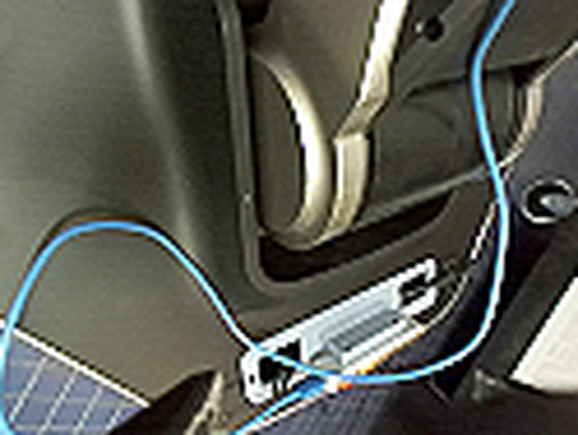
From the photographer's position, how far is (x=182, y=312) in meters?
0.264

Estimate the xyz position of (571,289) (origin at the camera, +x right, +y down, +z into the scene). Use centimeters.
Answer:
(65.3, 16.7, 98.8)

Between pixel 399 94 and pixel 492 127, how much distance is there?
103 mm

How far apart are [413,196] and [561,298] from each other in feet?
3.167

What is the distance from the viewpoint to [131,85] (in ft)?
0.710

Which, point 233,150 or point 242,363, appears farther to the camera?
point 242,363

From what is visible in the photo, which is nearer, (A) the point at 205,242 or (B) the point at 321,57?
(B) the point at 321,57

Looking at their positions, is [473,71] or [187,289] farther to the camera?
[187,289]

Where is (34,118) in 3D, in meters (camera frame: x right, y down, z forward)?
(-0.123, -0.048, 0.195)

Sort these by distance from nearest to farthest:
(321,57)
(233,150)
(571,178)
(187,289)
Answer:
(321,57) → (233,150) → (187,289) → (571,178)

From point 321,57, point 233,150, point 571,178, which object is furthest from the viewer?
point 571,178

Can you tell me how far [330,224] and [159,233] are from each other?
4.06 inches

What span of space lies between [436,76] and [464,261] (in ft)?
0.971

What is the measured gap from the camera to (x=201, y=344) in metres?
0.278

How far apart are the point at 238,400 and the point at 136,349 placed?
9.9 centimetres

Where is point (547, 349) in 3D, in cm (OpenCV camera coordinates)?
(59.1, 30.3, 96.7)

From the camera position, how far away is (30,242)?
0.205 metres

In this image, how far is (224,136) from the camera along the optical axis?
221mm

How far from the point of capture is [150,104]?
0.731 feet

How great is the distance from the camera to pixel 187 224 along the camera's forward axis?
252mm

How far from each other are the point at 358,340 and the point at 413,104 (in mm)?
201

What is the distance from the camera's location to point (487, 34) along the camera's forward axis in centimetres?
16.6

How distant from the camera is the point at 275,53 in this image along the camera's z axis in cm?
20.2
